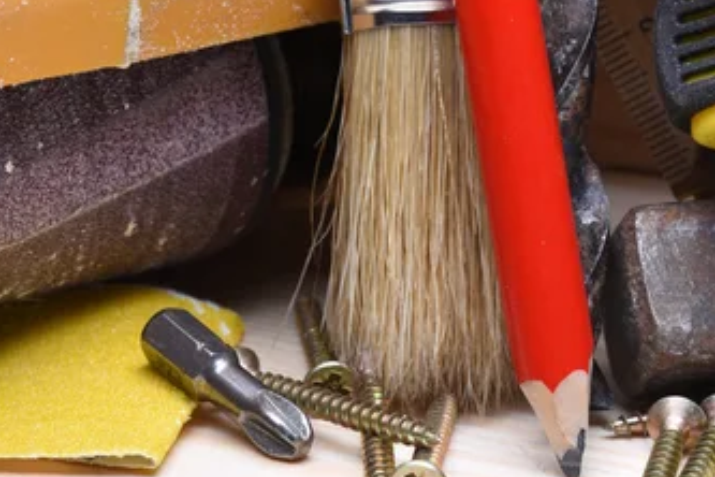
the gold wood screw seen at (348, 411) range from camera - 32.1 cm
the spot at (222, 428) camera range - 32.9 cm
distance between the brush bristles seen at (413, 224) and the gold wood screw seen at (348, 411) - 2.4 cm
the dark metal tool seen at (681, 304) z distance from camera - 32.4 cm
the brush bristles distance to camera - 32.9 cm
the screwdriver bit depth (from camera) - 32.3 cm
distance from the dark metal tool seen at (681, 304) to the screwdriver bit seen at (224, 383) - 5.4 cm
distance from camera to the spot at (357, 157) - 33.3 cm
